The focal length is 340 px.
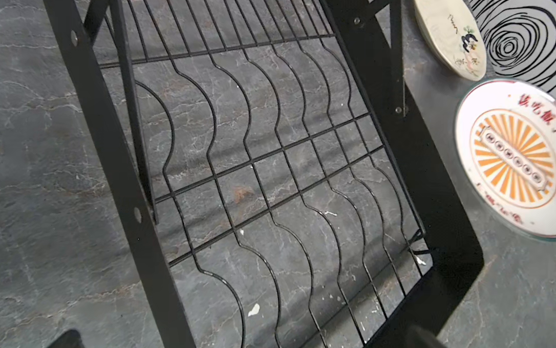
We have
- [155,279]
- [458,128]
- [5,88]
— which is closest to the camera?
[155,279]

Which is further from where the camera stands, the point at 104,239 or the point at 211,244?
the point at 211,244

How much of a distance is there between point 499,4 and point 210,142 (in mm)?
770

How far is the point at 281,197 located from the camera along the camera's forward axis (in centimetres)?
30.1

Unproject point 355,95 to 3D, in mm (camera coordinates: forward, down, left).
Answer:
(403, -86, -87)

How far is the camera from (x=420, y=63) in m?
0.529

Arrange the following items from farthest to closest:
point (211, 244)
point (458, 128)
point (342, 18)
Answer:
1. point (458, 128)
2. point (342, 18)
3. point (211, 244)

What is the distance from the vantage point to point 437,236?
14.48 inches

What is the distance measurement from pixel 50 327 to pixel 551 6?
35.26 inches

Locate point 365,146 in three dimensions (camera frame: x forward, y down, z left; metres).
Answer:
(0.370, -0.028, -0.090)

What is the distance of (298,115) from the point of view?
0.338 metres

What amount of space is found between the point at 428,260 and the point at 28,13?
0.414m

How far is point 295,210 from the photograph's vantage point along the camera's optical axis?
30.8 cm

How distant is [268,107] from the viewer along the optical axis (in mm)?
315

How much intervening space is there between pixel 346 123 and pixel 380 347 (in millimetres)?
190

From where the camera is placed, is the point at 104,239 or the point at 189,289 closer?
the point at 104,239

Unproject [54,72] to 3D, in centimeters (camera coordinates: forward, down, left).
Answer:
(21.5, -6.4, 15.0)

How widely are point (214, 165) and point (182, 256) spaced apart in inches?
2.97

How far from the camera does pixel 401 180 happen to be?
1.234 ft

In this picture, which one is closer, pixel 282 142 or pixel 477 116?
pixel 282 142

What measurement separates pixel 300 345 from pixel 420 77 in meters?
0.397

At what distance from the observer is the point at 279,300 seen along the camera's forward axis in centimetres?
27.2

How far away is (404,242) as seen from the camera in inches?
15.32
